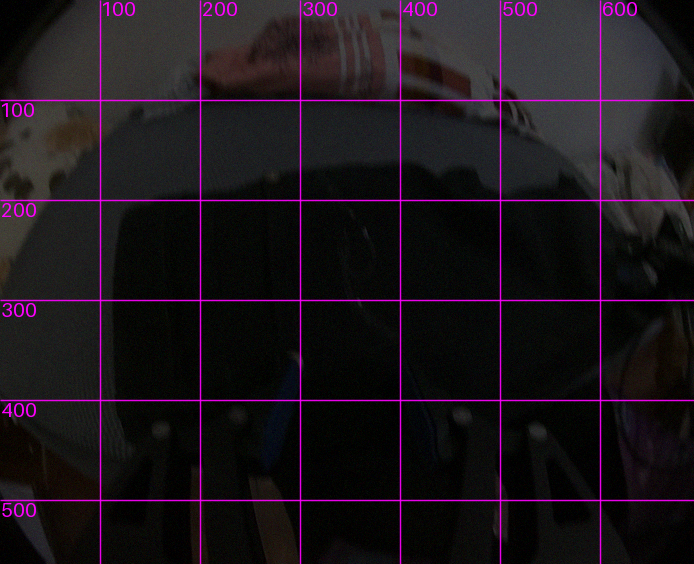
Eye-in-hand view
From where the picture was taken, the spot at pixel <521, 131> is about 48.1 cm away.
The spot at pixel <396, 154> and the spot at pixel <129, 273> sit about 30.4 cm from each other.
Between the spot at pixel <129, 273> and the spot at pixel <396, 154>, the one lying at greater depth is the spot at pixel <396, 154>.
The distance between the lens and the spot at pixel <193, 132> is 29.0 cm.
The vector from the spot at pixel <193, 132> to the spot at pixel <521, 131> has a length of 72.2 cm.
